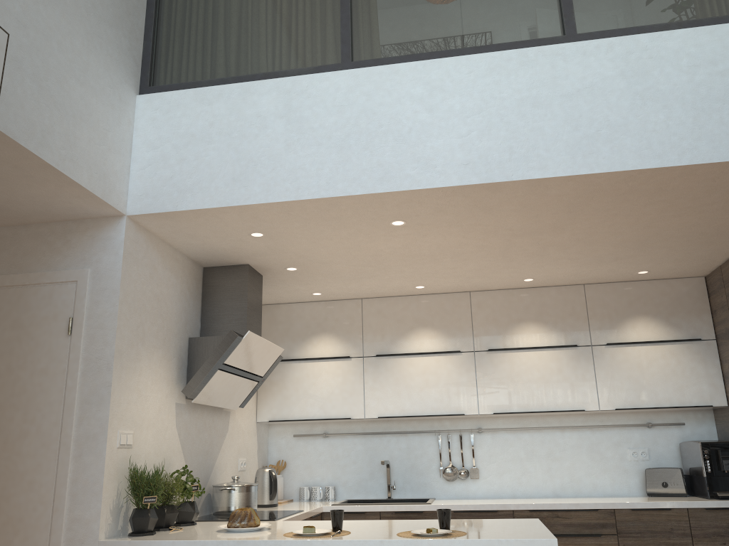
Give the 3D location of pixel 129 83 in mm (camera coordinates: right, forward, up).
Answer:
(-1254, 3364, 1011)

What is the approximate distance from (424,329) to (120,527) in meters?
2.64

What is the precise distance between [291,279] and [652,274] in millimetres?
2612

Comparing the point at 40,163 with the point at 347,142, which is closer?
the point at 40,163

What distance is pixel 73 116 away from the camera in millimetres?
2851

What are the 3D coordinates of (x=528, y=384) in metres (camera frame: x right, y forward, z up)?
(1.22, 4.68, -0.83)

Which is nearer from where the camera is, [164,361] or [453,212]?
[453,212]

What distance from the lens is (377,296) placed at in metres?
5.05

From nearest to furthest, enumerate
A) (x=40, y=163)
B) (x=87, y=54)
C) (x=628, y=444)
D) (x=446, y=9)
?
(x=40, y=163) → (x=87, y=54) → (x=446, y=9) → (x=628, y=444)

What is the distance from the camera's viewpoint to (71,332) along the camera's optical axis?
3112mm

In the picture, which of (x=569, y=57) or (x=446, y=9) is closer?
(x=569, y=57)

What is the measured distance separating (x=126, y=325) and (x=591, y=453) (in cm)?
350

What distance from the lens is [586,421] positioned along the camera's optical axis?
15.9ft

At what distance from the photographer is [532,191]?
3.07 metres

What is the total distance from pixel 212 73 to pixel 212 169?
60 cm

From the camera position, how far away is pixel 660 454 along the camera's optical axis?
4.70m

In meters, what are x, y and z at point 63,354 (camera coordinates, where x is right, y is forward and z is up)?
(-1.47, 3.09, -0.40)

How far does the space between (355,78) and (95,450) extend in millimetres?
2203

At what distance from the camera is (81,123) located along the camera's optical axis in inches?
114

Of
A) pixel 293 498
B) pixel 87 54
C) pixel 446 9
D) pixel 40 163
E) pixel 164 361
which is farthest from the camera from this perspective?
pixel 293 498

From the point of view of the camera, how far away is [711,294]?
4588 millimetres

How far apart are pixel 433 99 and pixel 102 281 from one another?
1886mm

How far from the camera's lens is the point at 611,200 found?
320 centimetres
